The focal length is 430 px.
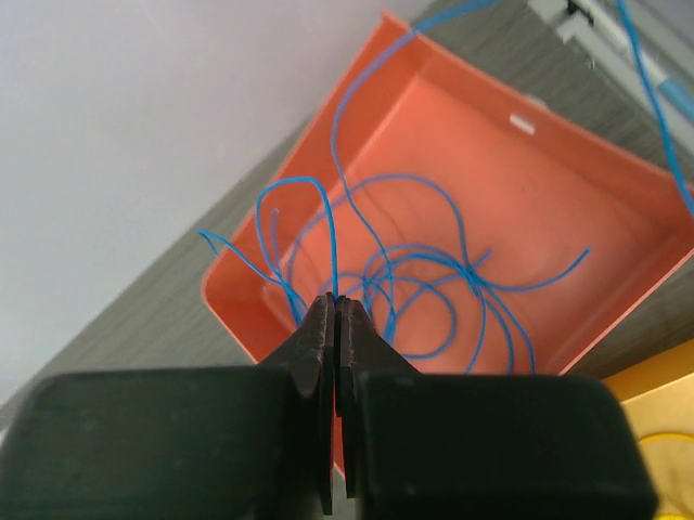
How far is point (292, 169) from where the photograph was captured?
0.834 ft

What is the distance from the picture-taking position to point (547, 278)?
0.761ft

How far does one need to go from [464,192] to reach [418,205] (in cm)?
3.0

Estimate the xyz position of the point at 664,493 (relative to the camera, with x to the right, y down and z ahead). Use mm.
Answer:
(149, 111, 199)

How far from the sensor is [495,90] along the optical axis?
19.7 centimetres

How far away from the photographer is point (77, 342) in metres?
0.418

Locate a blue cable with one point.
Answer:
[434, 272]

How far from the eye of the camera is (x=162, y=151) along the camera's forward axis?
0.903ft

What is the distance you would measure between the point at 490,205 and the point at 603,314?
0.274 ft

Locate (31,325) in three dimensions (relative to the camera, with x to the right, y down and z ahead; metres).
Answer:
(-0.279, 0.058, 0.370)

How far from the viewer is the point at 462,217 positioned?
25.6cm

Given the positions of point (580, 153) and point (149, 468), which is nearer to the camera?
point (149, 468)

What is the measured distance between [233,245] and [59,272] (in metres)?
0.169

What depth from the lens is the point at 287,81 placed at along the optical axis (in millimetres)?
278

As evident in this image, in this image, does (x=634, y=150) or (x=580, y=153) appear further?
(x=634, y=150)

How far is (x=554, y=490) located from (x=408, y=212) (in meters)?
0.248

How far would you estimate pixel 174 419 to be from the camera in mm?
32
